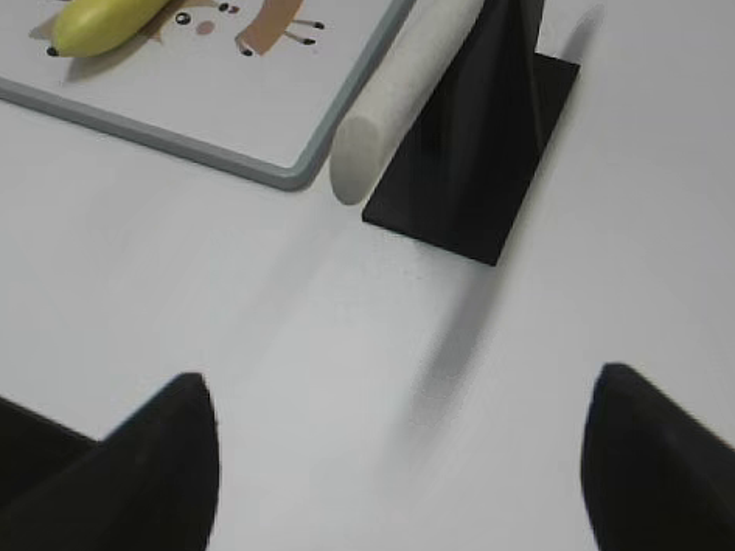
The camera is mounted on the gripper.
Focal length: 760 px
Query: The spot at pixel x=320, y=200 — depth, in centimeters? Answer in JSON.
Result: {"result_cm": 42.5}
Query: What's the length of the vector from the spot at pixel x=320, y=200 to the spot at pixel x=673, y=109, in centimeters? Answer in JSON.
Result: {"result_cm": 21.8}
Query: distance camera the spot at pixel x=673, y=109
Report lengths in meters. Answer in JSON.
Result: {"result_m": 0.448}
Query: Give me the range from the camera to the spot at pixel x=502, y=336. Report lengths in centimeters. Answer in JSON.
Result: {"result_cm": 37.7}
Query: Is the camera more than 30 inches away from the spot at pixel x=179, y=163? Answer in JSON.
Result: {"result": false}
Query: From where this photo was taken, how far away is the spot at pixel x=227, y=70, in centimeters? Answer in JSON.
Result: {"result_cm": 47.0}
